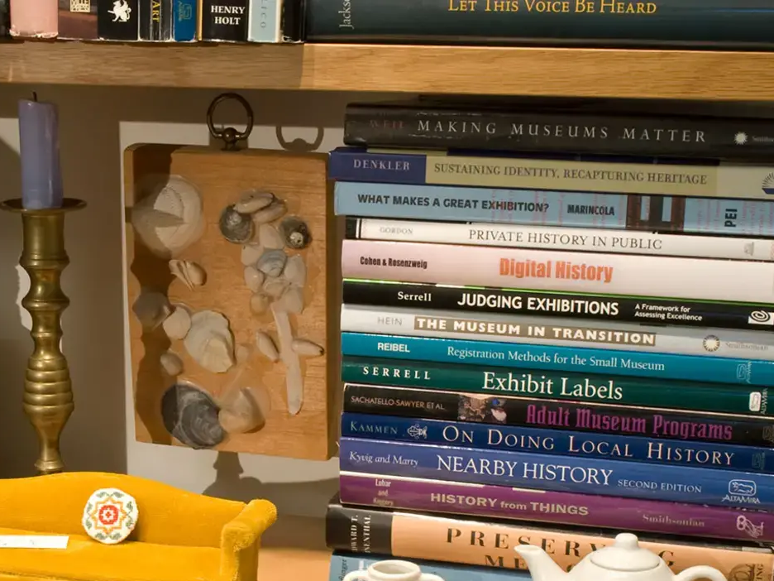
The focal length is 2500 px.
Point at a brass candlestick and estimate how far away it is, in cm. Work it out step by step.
Pixel: (45, 324)
Edges: (42, 209), (49, 470)
Size in pixels = sqrt((49 - 42)**2 + (470 - 209)**2) = 261 px
Real size ~ 14.0 cm
Distance from the camera = focal length * real size / size in pixels = 2500 * 14.0 / 261 = 134.1 cm
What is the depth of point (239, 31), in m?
1.17
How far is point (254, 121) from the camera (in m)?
1.37
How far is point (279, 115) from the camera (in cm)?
136.0
